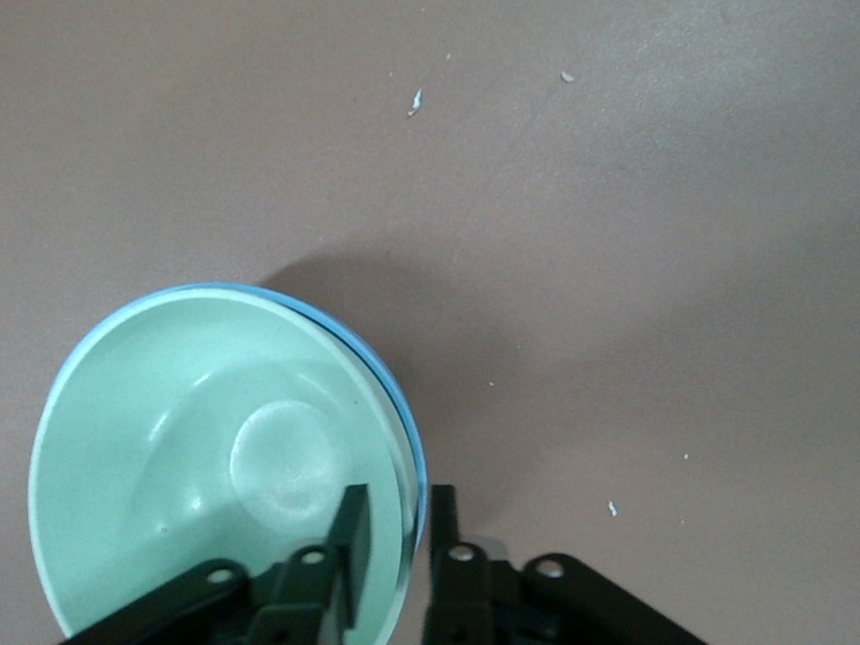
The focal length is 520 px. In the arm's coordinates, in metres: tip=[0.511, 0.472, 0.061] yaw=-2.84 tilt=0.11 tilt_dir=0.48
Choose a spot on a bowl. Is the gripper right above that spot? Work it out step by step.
Bowl: pixel (210, 422)
Where the gripper would land: (399, 513)
Gap right in the image ≈ -0.081 m
Gap up in the image ≈ 0.016 m
Image right, in the arm's axes = (cos(yaw), sin(yaw)) = (cos(-2.84), sin(-2.84)) = (-0.955, -0.297)
Image up, in the arm's axes = (-sin(yaw), cos(yaw)) = (0.297, -0.955)
Move = gap right × image right + gap up × image up = -0.081 × (-0.955, -0.297) + 0.016 × (0.297, -0.955) = (0.082, 0.009) m
New position = tip + move = (0.511, 0.472) + (0.082, 0.009) = (0.593, 0.481) m
Length of the move = √(0.082² + 0.009²) = 0.082 m
Lined up (within 0.02 m)? 0.082 ≥ 0.02, so no
